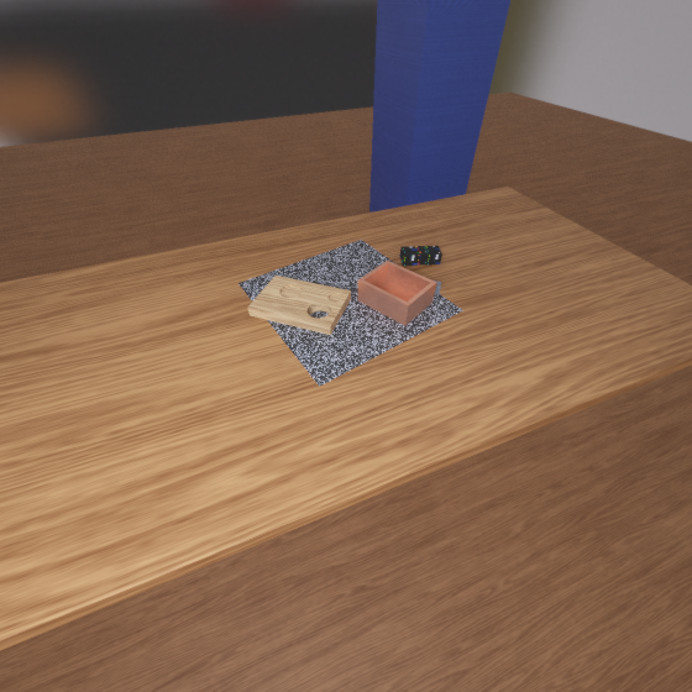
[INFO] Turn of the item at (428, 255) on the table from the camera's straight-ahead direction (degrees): 88 deg
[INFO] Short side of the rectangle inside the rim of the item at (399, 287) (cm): 8 cm
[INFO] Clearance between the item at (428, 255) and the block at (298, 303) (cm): 16 cm
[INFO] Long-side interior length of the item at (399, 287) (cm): 10 cm
